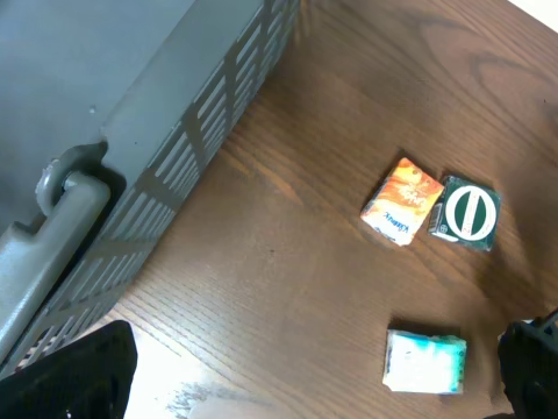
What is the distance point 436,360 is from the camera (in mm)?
341

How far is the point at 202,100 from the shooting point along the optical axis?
199 mm

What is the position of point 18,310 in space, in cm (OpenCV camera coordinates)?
(-9.9, 3.8, 15.3)

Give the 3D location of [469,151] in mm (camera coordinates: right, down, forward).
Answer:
(214, -65, 406)

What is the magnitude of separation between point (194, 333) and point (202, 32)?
0.889 feet

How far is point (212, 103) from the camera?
221 millimetres

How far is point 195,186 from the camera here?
37.7 centimetres

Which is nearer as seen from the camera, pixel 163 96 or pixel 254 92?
pixel 163 96

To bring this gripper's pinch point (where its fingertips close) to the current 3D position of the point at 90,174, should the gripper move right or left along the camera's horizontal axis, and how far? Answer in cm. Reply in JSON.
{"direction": "left", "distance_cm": 9.1}

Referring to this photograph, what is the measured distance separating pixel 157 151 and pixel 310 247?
227 millimetres

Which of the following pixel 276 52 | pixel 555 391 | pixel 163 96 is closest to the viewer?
pixel 555 391

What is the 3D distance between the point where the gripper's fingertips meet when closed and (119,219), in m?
0.136

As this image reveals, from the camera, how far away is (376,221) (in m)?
0.363

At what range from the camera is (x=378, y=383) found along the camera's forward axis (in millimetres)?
367

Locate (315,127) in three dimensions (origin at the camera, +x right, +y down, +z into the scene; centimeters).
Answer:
(3.9, -8.6, 39.7)

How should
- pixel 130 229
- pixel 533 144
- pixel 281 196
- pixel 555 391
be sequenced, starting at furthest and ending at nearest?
pixel 533 144, pixel 281 196, pixel 130 229, pixel 555 391

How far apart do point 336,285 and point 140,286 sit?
18.7 cm

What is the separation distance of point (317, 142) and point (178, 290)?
0.661 feet

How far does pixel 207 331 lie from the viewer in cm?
36.3

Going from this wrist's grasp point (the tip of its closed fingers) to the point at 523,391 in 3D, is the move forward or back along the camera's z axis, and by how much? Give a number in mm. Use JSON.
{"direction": "back", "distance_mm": 19}

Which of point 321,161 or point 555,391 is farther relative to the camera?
point 321,161

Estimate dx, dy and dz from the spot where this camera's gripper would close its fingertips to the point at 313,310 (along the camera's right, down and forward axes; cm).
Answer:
(2.6, 6.6, 27.8)

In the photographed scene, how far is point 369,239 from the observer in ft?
1.264

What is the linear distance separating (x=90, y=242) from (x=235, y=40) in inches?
4.60

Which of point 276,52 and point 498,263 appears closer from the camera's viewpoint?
point 276,52

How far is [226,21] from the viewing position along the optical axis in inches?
7.40

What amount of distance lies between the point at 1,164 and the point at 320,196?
0.975ft
